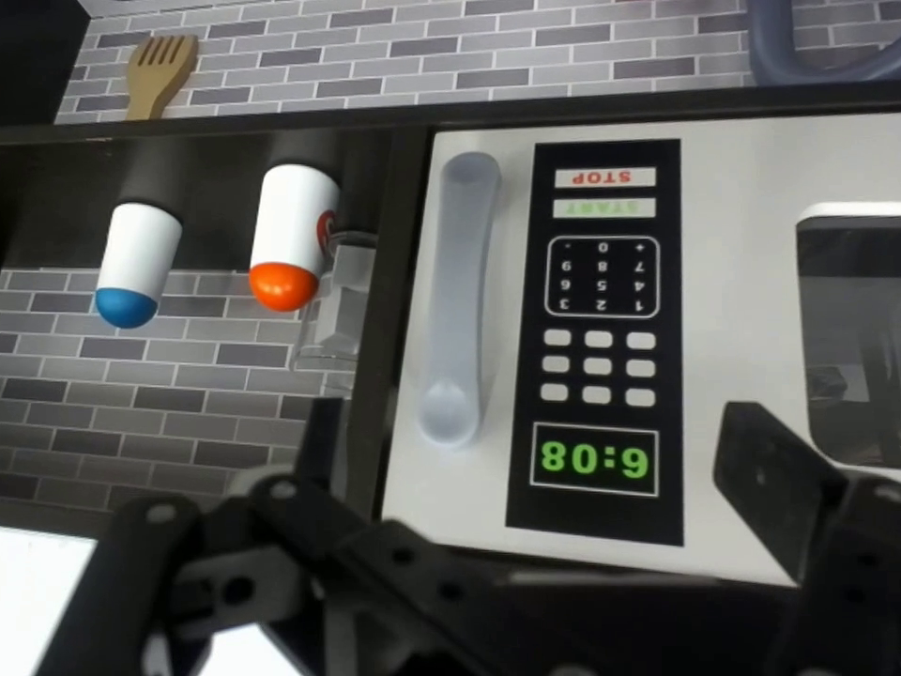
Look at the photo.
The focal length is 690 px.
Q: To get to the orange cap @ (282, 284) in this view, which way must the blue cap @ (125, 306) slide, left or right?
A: right
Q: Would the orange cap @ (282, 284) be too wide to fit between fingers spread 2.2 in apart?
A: nope
